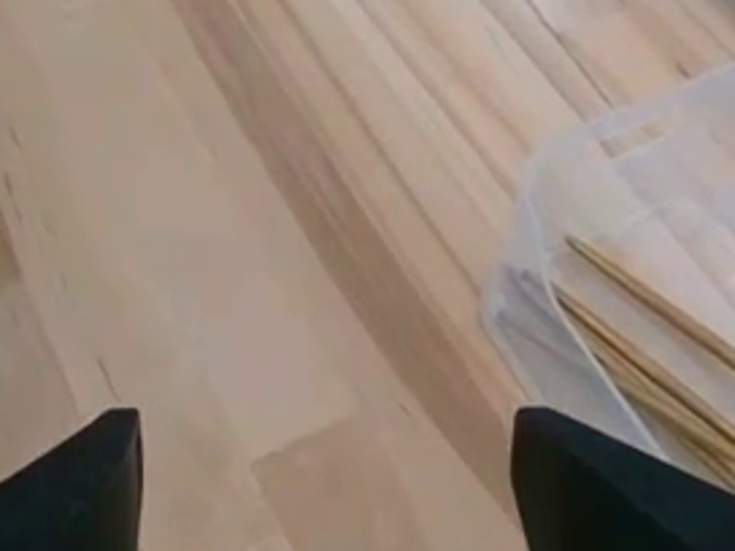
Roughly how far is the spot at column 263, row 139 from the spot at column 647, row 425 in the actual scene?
~0.193m
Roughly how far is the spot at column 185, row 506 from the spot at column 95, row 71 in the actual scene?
~0.199m
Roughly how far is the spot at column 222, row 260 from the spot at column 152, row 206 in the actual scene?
~0.038m
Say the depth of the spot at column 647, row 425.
~0.347m
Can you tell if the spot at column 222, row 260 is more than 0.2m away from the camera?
Yep
